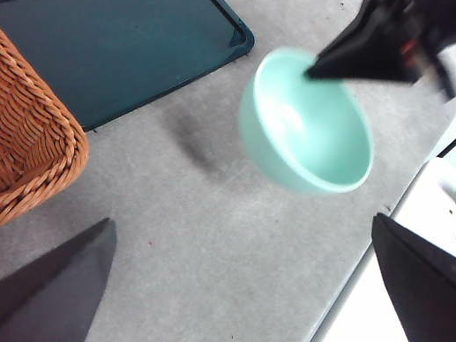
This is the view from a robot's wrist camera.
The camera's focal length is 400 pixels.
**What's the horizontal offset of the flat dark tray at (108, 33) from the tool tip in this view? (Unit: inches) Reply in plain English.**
The left/right displacement of the flat dark tray at (108, 33) relative to the tool tip is 5.6 in left.

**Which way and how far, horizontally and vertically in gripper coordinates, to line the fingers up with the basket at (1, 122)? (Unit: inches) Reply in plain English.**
To center the basket at (1, 122) on the tool axis, the gripper moves 7.1 in left and 1.1 in down.

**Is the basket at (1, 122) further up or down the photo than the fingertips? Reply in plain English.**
In the photo, the basket at (1, 122) appears further up.

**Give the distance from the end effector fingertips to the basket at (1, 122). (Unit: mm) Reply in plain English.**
Measured at the fingertips, my distance to the basket at (1, 122) is 253 mm.

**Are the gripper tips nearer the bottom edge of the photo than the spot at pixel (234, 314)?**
No.

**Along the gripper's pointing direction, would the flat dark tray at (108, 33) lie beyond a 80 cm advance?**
No.

